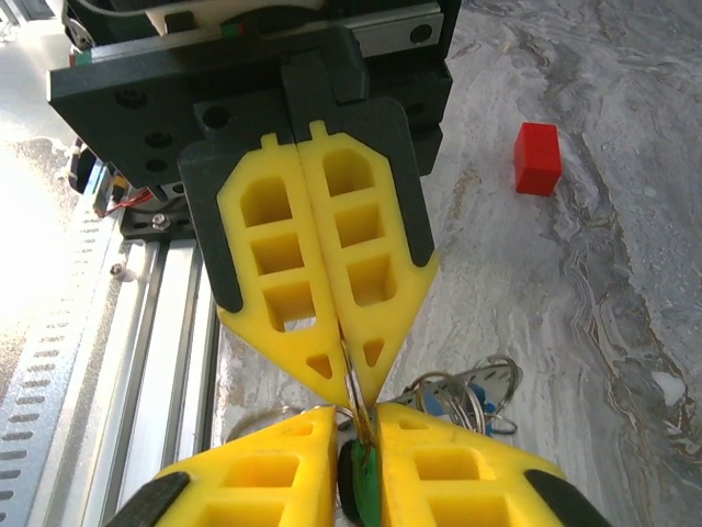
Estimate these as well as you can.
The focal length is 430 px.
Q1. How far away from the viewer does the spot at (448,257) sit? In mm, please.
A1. 333 mm

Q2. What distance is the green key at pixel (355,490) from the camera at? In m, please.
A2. 0.087 m

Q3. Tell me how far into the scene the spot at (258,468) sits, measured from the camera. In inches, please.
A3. 2.9 in

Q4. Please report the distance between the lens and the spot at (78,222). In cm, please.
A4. 36.2 cm

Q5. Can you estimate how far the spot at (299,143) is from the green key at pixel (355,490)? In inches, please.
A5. 2.9 in

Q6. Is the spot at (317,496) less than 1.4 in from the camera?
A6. Nope

